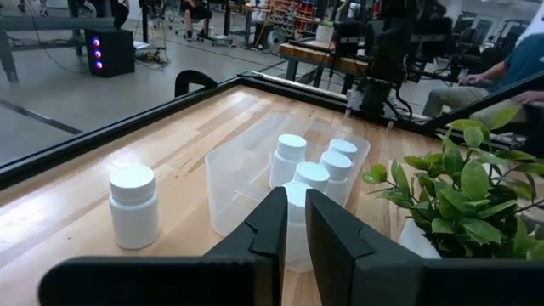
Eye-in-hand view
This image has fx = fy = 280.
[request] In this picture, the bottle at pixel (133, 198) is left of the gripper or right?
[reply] Left, judging by the image.
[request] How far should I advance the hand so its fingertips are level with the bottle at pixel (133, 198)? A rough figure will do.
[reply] About 0.11 m along the axis.
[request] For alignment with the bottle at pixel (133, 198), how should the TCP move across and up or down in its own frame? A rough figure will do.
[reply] The gripper should go 0.13 m left and 0.06 m down.
